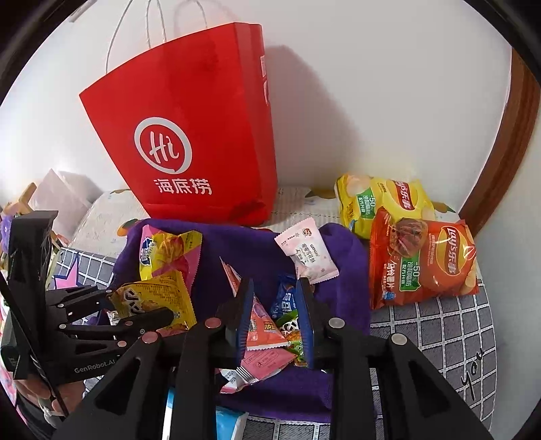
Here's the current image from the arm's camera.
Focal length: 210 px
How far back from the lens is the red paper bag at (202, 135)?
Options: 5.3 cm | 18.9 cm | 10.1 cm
18.9 cm

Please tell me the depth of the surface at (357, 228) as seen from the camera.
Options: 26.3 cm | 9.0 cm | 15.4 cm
26.3 cm

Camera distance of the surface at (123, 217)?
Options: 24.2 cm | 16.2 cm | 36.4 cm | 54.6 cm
36.4 cm

